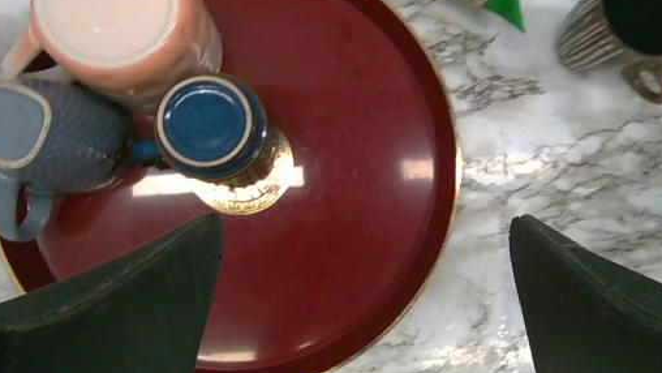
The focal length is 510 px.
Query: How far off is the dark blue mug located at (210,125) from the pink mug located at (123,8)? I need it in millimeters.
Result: 75mm
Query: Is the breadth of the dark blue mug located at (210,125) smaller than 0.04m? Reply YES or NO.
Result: NO
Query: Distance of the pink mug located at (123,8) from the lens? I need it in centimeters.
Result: 26.6cm
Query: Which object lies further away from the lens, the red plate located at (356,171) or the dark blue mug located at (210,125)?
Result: The red plate
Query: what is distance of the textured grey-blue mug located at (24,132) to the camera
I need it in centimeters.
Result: 25.6cm
